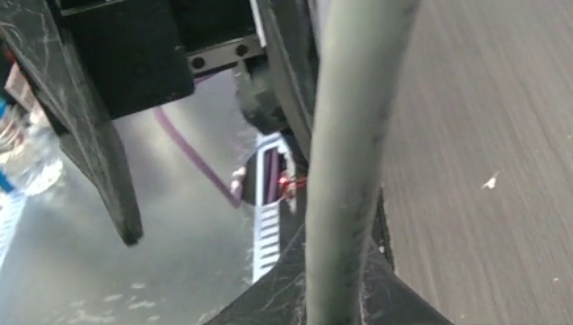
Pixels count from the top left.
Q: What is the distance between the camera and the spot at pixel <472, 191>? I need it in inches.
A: 19.5 inches
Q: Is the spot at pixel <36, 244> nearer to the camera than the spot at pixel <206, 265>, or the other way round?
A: the spot at pixel <206, 265>
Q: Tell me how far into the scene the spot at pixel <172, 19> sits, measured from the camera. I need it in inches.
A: 9.0 inches
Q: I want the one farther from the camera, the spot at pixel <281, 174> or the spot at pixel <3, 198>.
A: the spot at pixel <3, 198>
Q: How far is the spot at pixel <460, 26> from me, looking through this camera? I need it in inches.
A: 25.4 inches
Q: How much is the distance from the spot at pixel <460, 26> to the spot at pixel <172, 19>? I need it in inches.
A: 19.4 inches
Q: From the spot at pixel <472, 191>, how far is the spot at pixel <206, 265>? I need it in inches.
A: 10.5 inches
